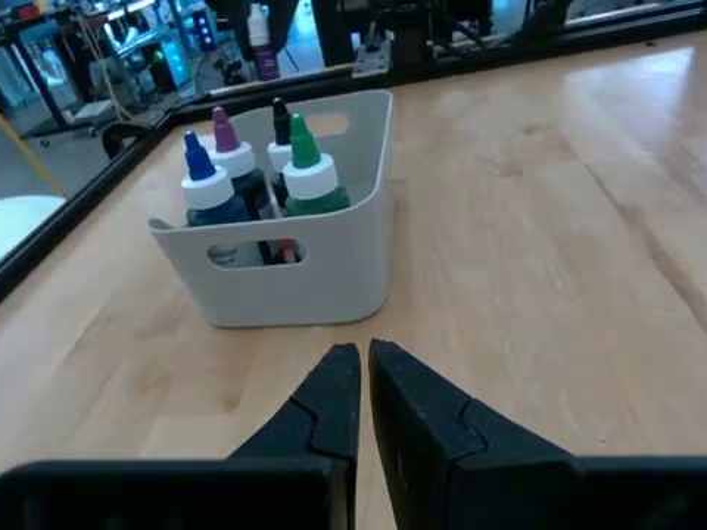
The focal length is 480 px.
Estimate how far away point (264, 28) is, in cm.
32.0
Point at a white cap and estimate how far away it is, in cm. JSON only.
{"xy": [312, 181], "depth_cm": 23.9}
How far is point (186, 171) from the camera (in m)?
0.571
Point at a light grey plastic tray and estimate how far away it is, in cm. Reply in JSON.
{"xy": [329, 289], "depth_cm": 27.2}
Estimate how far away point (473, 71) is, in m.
0.632
